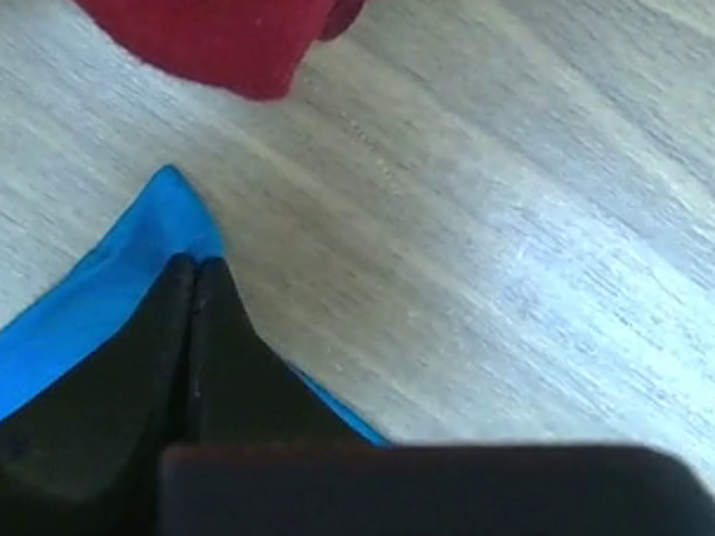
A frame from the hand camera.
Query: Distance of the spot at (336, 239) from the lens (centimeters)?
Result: I'd estimate 15.3 centimeters.
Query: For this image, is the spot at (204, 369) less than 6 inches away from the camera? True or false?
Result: True.
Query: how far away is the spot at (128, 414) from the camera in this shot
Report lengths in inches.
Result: Looks like 3.4 inches.
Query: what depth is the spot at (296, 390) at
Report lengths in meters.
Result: Estimated at 0.093 meters.
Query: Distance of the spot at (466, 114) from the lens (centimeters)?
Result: Roughly 14.9 centimeters from the viewpoint.
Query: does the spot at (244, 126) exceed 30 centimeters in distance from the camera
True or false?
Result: False.
